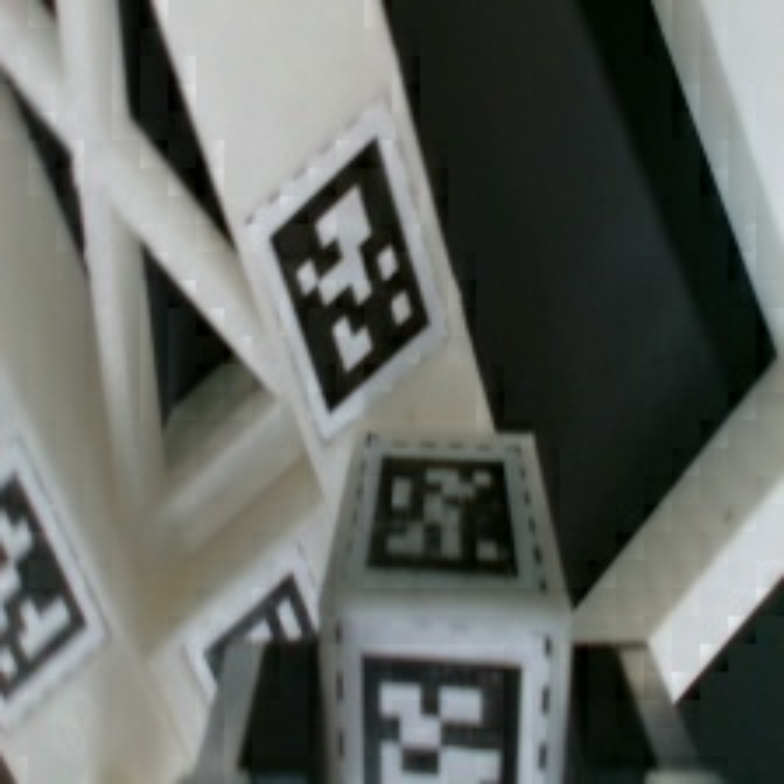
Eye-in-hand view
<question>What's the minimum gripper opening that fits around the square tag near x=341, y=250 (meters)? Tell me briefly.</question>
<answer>The estimated width of the square tag near x=341, y=250 is 0.026 meters.</answer>
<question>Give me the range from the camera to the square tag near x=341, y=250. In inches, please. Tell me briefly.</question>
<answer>Looking through the camera, the square tag near x=341, y=250 is about 3.7 inches away.</answer>
